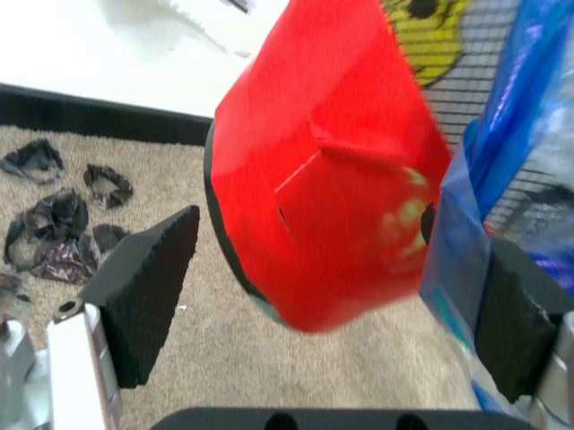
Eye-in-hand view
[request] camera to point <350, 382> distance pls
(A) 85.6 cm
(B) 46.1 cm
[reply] B
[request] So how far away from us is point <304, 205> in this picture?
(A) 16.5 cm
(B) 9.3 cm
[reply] A
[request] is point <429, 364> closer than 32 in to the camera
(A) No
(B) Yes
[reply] B
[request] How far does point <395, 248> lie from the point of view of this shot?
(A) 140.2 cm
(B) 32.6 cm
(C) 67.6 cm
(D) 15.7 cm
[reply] D
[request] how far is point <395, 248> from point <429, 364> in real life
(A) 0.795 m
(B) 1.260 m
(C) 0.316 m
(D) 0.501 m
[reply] D
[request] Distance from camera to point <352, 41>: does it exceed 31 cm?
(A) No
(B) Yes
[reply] A
